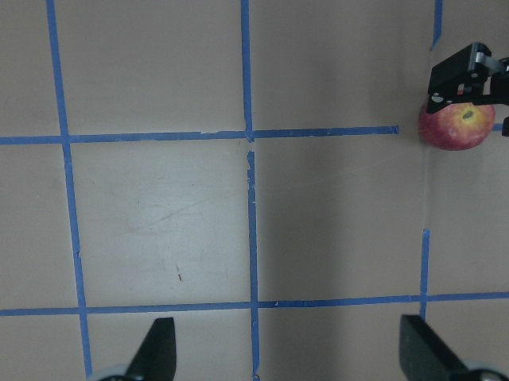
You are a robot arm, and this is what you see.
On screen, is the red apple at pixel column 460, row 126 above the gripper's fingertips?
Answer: Yes.
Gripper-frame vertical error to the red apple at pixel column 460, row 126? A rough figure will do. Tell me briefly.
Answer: A correction of 102 mm up.
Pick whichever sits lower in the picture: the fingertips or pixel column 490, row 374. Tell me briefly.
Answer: In the picture, pixel column 490, row 374 appears lower than the fingertips.
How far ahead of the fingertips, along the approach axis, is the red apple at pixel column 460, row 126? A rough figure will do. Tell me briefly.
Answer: Around 275 mm forward.
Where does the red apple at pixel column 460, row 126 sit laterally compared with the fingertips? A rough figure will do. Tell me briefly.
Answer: My estimate is 218 mm right.
